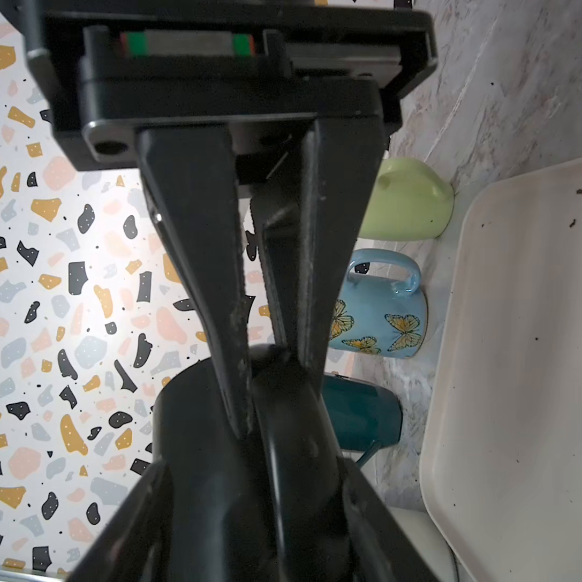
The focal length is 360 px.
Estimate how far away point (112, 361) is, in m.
0.661
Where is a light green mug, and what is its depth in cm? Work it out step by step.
Pixel: (409, 208)
Edges: (400, 240), (424, 163)
Size in the image = sqrt((424 - 400)**2 + (240 - 163)**2) = 81 px
Real size ~ 8.1 cm
Depth = focal length * real size / size in the image = 360 * 8.1 / 81 = 36.0 cm
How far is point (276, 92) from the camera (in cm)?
8.1
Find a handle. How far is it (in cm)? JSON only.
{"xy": [370, 255], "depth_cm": 36.7}
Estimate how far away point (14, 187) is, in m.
0.652
